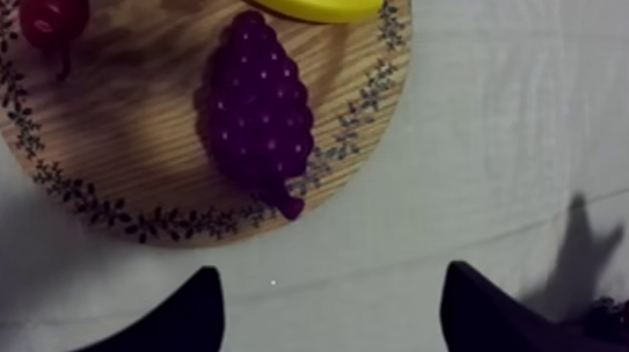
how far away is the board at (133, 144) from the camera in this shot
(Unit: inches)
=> 12.0 inches, roughly.
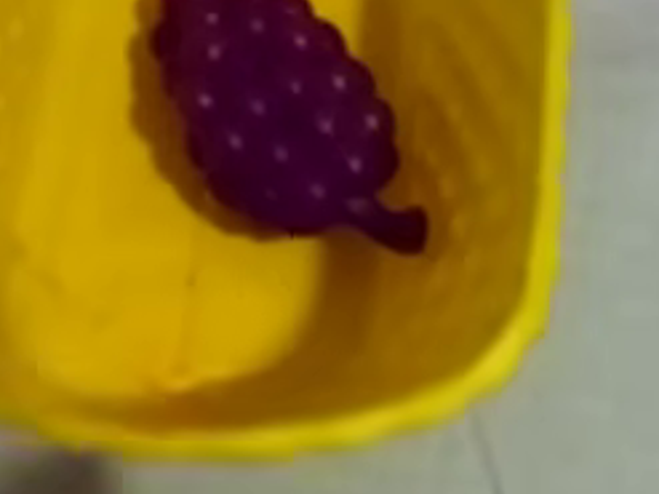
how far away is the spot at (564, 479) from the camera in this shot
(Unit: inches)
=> 14.2 inches, roughly.
